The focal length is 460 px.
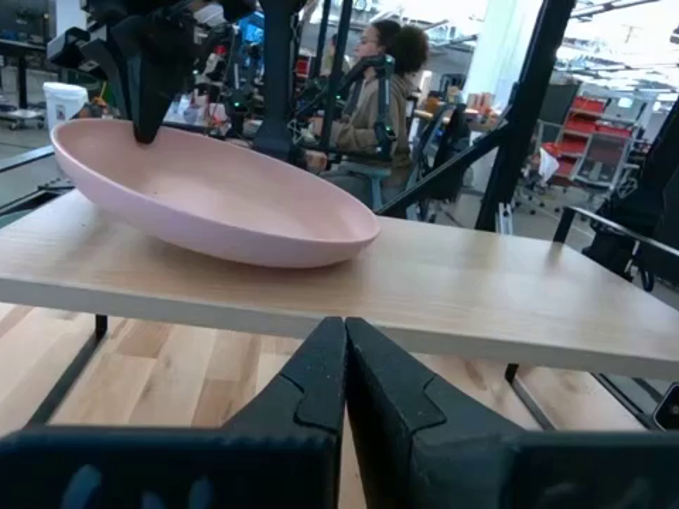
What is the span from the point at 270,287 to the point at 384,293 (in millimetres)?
62

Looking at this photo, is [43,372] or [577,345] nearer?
[577,345]

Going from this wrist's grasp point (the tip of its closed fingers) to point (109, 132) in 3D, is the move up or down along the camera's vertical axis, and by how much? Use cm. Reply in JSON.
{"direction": "up", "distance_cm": 9.9}

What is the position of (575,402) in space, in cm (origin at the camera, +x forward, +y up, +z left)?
(46.0, -14.5, -22.9)

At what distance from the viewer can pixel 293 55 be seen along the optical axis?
2.087 feet

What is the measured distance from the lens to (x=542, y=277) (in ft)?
1.086

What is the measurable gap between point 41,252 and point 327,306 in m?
0.141

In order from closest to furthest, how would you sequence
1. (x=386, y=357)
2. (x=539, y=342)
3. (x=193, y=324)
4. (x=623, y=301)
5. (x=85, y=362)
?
(x=386, y=357), (x=193, y=324), (x=539, y=342), (x=623, y=301), (x=85, y=362)

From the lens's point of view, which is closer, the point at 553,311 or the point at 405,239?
the point at 553,311

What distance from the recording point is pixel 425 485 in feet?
0.185

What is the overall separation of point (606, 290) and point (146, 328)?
391 millimetres

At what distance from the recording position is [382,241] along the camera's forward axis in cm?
33.9

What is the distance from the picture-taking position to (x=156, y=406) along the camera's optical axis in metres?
0.338

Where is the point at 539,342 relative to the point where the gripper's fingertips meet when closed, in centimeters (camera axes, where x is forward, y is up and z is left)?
(12.0, -2.3, -9.5)

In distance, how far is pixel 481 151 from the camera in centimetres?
74.7

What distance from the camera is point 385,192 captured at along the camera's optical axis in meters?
2.085

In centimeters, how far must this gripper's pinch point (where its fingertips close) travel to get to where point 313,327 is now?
10.2

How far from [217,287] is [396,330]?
0.286 ft

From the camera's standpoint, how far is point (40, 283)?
7.36 inches

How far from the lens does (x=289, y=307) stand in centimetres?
21.3

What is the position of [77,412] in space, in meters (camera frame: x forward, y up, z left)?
(0.315, -0.114, 0.190)

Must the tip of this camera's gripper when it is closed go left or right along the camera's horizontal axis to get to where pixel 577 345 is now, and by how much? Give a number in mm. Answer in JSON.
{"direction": "right", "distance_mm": 116}

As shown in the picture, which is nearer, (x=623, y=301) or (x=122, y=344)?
(x=623, y=301)

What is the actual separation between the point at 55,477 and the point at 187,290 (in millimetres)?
181

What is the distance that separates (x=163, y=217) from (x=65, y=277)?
0.051 metres

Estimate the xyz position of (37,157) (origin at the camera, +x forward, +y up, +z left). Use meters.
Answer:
(0.250, 0.056, 0.174)

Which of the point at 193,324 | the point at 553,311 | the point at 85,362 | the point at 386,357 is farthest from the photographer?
the point at 85,362
